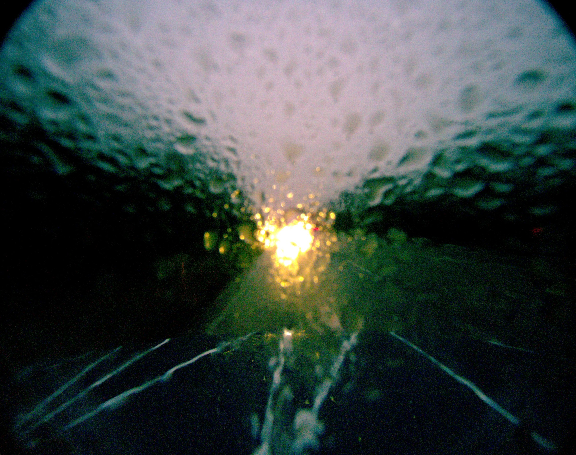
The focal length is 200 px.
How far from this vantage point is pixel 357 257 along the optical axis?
407 inches

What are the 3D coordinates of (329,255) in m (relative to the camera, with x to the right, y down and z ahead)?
(2.26, 1.42, 11.34)

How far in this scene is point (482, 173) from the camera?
23616 millimetres

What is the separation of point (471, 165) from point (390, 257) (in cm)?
2204

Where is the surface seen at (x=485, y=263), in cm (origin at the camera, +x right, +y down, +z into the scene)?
(743, 128, 767)

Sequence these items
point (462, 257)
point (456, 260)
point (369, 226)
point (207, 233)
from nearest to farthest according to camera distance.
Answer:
point (456, 260)
point (462, 257)
point (207, 233)
point (369, 226)

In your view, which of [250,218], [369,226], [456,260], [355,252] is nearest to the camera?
[456,260]

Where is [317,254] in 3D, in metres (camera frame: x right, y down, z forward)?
(1.63, 1.44, 11.81)

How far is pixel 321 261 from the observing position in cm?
948

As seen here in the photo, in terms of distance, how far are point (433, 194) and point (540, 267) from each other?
2882 cm

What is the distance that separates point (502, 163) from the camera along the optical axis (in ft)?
74.7

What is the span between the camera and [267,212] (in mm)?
3265

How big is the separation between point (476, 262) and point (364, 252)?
4905mm

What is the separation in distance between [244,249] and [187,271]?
677 cm

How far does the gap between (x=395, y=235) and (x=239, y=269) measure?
80.3ft

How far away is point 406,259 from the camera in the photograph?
30.3 ft

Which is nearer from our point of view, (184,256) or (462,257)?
(462,257)

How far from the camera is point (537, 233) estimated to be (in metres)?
13.1

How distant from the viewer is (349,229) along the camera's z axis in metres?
44.7

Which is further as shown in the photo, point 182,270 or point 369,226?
point 369,226

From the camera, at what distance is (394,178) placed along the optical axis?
1531 inches

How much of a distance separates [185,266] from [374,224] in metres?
31.3

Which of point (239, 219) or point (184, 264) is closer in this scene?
point (184, 264)
